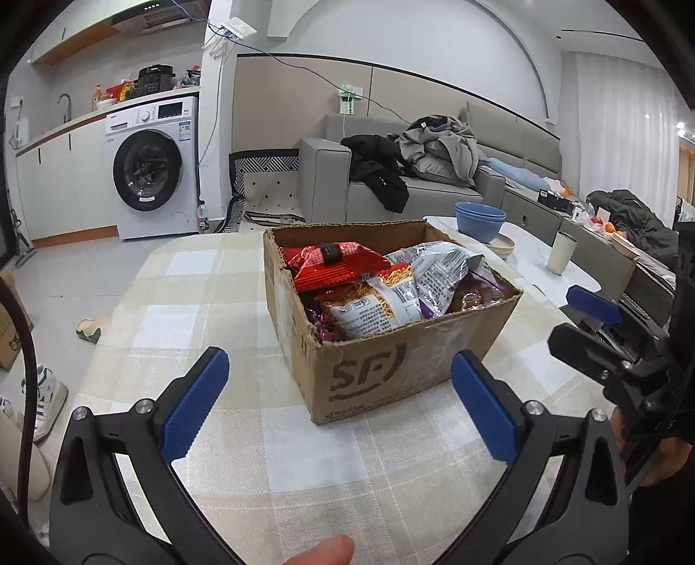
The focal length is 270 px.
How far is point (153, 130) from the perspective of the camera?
1.413 metres

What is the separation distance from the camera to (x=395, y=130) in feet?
8.097

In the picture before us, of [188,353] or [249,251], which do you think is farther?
[249,251]

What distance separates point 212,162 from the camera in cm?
178.3

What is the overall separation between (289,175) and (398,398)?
2672 millimetres

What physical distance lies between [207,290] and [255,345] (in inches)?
5.91

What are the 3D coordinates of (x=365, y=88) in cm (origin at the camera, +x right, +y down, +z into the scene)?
(24.8, -190.4, 225.1)

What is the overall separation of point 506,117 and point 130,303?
4062 mm

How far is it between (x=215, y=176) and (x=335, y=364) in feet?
6.930

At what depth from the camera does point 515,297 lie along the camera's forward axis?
0.243m

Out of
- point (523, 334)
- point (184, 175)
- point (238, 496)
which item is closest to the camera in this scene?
point (238, 496)

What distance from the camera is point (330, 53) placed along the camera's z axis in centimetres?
196.0

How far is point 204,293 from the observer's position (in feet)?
1.292

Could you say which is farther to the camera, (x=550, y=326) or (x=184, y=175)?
(x=184, y=175)

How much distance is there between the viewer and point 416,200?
6.730 feet

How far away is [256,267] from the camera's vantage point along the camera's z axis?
477mm

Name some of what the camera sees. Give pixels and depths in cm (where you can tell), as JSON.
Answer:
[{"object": "silver bag", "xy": [435, 274]}, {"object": "checked tablecloth", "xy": [187, 304], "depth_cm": 36.7}, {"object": "printed noodle bag", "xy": [369, 304]}, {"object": "red packet", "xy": [339, 265]}, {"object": "cardboard box", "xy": [427, 355], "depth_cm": 22.5}]

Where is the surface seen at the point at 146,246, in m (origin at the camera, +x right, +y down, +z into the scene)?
(-1.668, -0.250, 1.867)
